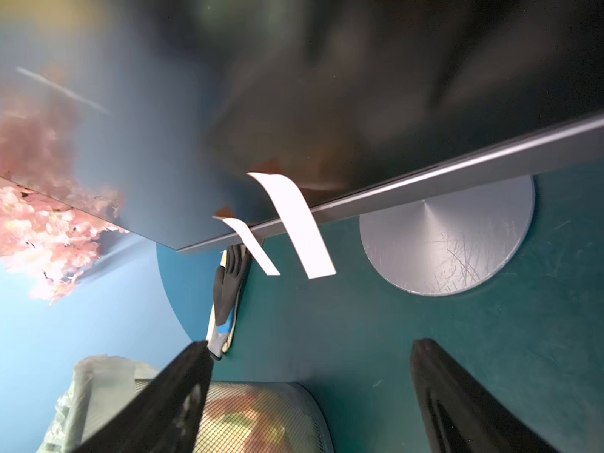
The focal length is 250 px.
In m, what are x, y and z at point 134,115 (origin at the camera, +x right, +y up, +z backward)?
(-0.083, 0.051, -0.124)

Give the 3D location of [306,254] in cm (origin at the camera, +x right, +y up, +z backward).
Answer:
(0.3, -1.6, -16.1)

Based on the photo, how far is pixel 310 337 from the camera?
0.416 metres

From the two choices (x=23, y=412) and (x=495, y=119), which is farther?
(x=23, y=412)

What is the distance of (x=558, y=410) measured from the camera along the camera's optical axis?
0.636 feet

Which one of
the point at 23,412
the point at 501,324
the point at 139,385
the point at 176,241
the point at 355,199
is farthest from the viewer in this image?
the point at 23,412

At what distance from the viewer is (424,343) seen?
3.62 inches

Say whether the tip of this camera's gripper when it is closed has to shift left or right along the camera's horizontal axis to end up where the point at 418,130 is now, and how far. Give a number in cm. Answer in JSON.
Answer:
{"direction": "right", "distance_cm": 4.1}

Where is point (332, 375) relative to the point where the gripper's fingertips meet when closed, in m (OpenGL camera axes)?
(0.041, -0.146, -0.264)

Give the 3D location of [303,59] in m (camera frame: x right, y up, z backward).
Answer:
(0.000, 0.051, -0.080)

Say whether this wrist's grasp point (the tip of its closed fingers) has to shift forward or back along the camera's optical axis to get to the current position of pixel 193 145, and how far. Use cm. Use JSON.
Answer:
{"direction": "forward", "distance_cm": 3.9}

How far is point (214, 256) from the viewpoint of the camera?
0.808 m

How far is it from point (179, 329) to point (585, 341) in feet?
2.665

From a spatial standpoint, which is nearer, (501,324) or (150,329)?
(501,324)

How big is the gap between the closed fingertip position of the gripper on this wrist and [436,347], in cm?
4.6

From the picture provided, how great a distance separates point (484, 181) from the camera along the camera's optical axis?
10.2 cm

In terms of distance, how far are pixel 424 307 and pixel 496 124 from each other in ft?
0.803

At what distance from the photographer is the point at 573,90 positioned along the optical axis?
6.8cm

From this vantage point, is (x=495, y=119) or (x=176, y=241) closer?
(x=495, y=119)

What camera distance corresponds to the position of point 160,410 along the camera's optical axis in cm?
7.4

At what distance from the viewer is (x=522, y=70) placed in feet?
0.220

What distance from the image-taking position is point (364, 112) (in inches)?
3.62

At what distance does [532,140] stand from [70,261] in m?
0.764

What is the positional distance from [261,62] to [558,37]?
82 millimetres

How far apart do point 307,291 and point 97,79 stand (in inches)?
15.38

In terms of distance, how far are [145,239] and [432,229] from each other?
714 millimetres

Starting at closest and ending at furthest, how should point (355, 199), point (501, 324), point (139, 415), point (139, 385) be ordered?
point (139, 415)
point (355, 199)
point (501, 324)
point (139, 385)
